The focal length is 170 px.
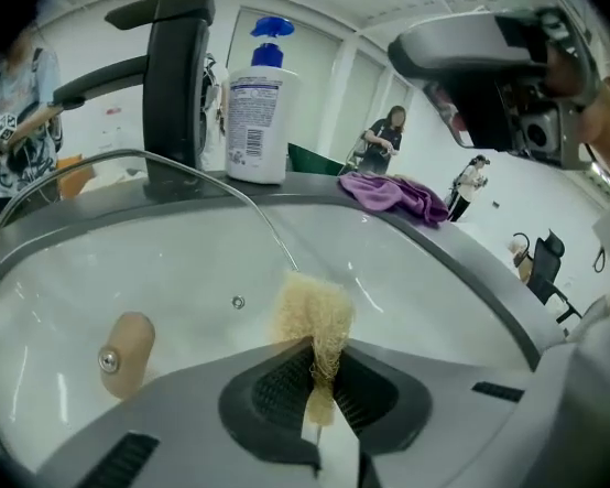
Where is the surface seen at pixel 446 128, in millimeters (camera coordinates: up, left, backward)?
(3113, -3592, -2967)

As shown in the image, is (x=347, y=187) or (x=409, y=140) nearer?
(x=347, y=187)

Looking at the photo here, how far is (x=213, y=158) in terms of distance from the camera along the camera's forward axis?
1.547 meters

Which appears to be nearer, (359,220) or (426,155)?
(359,220)

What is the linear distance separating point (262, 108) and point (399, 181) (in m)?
0.221

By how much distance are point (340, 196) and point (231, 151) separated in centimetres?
13.6

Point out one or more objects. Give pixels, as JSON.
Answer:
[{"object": "wooden knob", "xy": [128, 353]}]

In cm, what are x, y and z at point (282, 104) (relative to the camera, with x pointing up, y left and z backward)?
(12.8, 2.2, -12.7)

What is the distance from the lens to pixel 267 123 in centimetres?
13.5

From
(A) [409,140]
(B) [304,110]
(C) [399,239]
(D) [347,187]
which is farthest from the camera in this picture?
(A) [409,140]

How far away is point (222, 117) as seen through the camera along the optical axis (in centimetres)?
137.6

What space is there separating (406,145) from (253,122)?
442.0 cm

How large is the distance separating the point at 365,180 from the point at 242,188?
193 mm

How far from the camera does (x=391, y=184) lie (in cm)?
22.6

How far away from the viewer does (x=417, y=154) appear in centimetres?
341.4

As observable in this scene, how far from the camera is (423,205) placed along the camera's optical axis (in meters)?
0.204

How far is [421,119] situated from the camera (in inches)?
112.86

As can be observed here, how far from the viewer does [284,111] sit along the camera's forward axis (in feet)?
0.439
